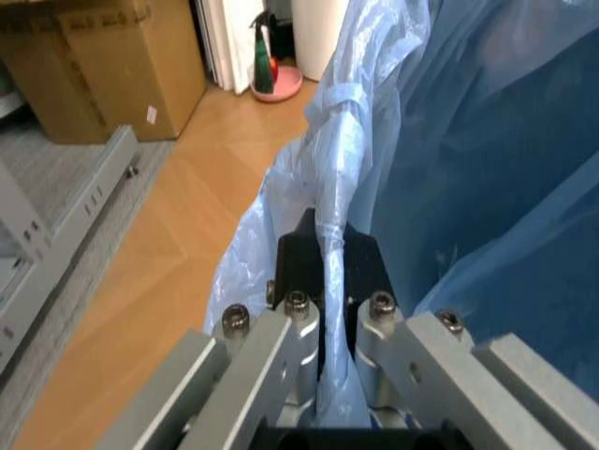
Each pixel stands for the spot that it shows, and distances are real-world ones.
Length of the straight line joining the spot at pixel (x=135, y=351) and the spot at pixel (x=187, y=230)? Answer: They're about 25.8 centimetres apart.
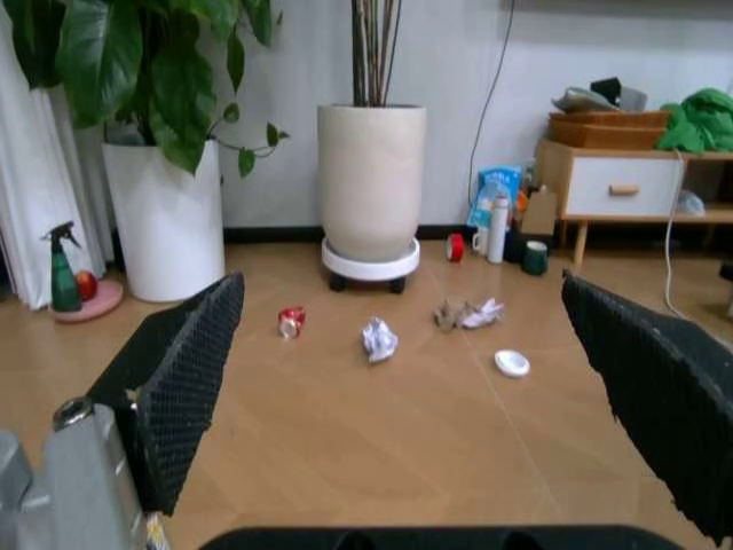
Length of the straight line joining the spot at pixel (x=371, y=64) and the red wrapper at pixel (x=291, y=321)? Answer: They're about 72.5 centimetres apart.
